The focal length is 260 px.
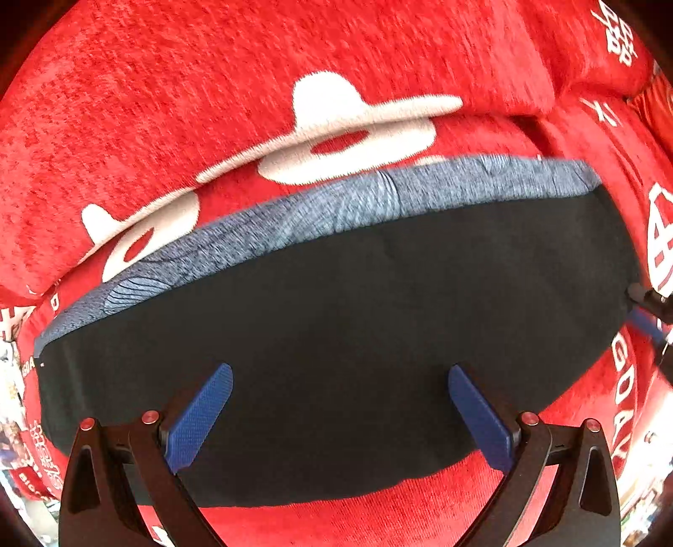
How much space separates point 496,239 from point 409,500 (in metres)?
0.152

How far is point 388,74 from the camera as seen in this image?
114 millimetres

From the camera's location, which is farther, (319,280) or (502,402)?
(319,280)

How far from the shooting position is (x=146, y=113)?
0.325ft

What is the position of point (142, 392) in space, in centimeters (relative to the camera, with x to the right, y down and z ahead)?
(-12.9, 7.0, 12.5)

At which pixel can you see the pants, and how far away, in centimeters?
(336,294), 11.8 centimeters

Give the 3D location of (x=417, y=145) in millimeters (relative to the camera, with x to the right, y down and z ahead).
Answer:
(54, -96, 155)

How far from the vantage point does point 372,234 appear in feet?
0.402

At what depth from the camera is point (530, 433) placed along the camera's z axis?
0.054 meters

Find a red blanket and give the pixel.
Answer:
(168,84)

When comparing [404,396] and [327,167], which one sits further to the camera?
[327,167]

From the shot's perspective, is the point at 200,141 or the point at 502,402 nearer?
the point at 502,402

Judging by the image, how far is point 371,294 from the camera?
11.6cm

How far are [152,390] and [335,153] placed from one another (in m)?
0.196

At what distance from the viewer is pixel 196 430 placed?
7.1cm

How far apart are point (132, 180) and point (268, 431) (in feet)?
0.586

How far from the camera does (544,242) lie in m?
0.117

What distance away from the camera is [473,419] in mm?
78

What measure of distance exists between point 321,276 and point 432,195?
6.9cm
